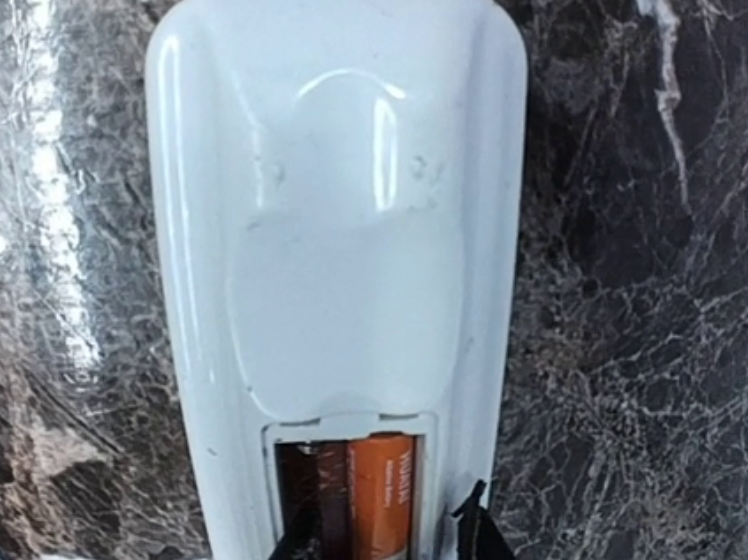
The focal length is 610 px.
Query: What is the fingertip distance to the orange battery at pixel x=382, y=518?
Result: ~0.011 meters
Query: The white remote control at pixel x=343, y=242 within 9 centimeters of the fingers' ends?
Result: yes
